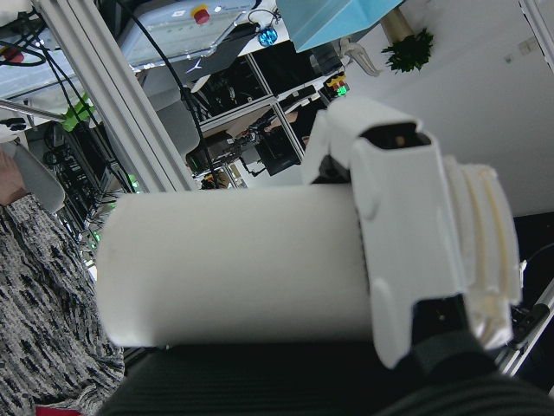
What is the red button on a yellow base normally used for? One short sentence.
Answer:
It is normally used to stop a machine in an emergency.
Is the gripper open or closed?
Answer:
Can't tell from this view
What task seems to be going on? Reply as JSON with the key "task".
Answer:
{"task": "unclear"}
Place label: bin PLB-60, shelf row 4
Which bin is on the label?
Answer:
PLB-60
Is the camera more than 6 centimetres away from the spot at pixel (x=235, y=260)?
Answer:
yes
